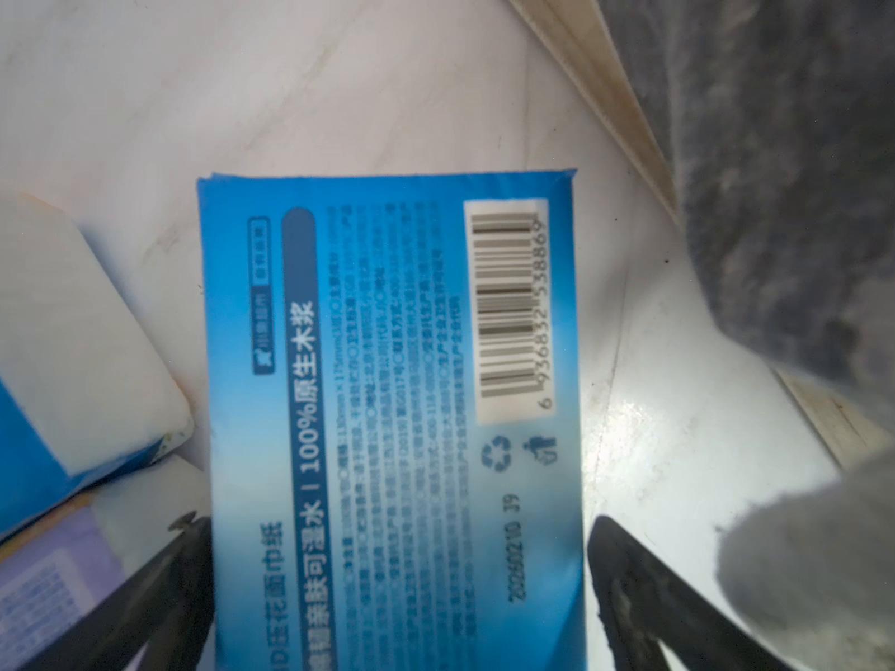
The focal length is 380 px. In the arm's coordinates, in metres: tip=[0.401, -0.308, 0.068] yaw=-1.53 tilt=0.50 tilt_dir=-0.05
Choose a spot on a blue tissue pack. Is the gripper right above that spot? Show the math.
Blue tissue pack: pixel (389, 348)
Going straight down, the gripper lands at: (406, 540)
Error right in the picture ≈ -0.004 m
Error up in the picture ≈ 0.046 m
Picture right, in the arm's axes = (cos(yaw), sin(yaw)) = (cos(-1.53), sin(-1.53)) = (0.041, -0.999)
Picture up, in the arm's axes = (-sin(yaw), cos(yaw)) = (0.999, 0.041)
Move = error right × picture right + error up × picture up = -0.004 × (0.041, -0.999) + 0.046 × (0.999, 0.041) = (0.046, 0.006) m
Goal = tip + move = (0.401, -0.308) + (0.046, 0.006) = (0.447, -0.302) m
Length of the move = √(0.046² + 0.006²) = 0.046 m
Lined up (within 0.02 m)? 0.046 ≥ 0.02, so no
